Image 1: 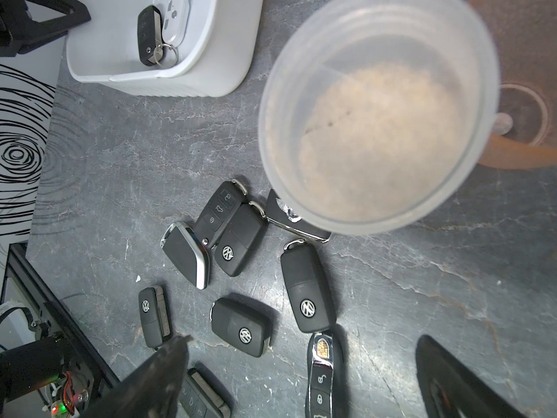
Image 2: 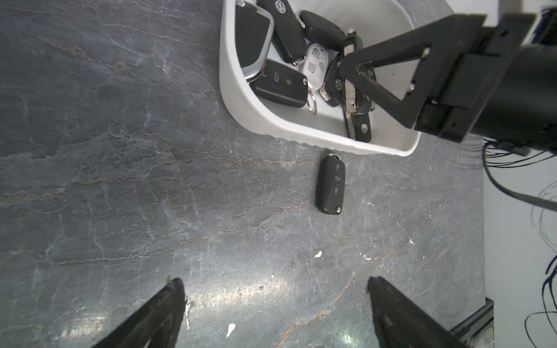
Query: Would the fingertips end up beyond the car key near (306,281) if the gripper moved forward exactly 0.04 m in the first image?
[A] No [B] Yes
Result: A
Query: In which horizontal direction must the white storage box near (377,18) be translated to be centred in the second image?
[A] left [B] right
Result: A
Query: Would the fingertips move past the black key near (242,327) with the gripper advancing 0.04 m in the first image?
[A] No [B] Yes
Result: A
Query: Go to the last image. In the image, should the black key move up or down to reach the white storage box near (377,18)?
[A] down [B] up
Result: B
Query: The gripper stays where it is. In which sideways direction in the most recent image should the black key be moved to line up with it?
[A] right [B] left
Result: B
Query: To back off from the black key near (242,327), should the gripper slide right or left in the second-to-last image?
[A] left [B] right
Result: B
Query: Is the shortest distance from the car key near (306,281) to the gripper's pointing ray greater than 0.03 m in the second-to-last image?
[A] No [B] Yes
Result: B
